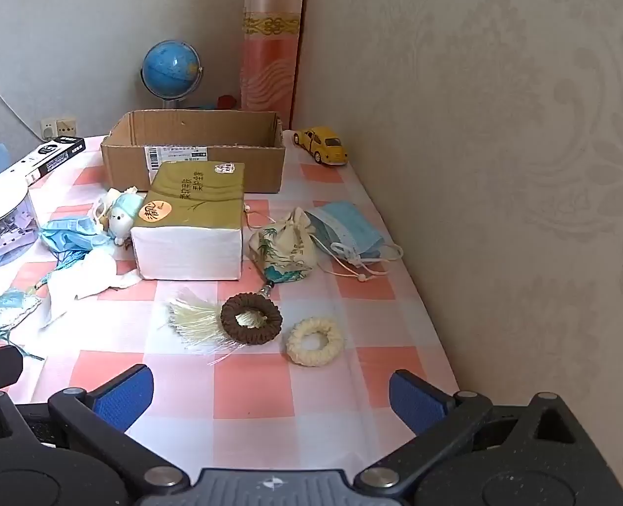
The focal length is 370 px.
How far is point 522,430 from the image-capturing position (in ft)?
0.213

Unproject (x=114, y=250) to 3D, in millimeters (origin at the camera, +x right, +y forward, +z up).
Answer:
(-202, 342, 6)

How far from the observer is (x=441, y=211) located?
1.107 ft

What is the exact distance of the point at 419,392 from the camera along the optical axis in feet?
0.344

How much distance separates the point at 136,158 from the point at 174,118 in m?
0.134

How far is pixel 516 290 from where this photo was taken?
23.7cm

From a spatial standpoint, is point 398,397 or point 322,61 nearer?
point 398,397

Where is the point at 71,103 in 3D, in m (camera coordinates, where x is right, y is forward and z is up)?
(-0.942, 1.159, 0.637)

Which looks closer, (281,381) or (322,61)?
(281,381)

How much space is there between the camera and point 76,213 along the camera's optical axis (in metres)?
0.386

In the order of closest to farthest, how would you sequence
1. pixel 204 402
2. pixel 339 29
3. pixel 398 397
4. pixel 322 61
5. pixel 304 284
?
pixel 398 397, pixel 204 402, pixel 304 284, pixel 339 29, pixel 322 61

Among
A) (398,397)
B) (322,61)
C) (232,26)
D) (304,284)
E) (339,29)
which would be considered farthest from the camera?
(232,26)

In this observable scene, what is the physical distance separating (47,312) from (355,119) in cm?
49.9

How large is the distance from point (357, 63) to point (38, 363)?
1.897 feet

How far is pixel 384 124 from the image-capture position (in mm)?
457

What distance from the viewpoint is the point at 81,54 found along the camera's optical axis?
1.053m

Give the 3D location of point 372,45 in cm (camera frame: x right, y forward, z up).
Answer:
(9.5, 47.1, 30.4)

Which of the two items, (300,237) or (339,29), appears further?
(339,29)

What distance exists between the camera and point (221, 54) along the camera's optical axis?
1214 millimetres

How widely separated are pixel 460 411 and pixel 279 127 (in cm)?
45.7

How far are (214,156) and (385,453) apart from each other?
1.175 ft

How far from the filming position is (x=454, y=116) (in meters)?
0.307

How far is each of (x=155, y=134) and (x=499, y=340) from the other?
52.3 cm
